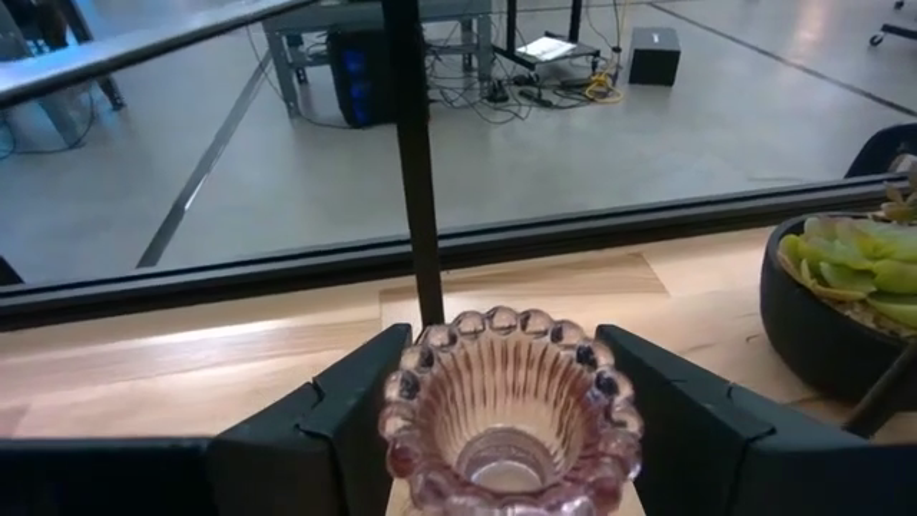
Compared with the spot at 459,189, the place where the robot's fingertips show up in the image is lower.
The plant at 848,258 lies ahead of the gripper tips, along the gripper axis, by 83 millimetres.
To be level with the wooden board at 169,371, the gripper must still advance 118 millimetres.
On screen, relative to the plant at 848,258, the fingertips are lower.
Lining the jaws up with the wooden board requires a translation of 170 millimetres left and 86 millimetres down.
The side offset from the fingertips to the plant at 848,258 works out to 149 millimetres right.
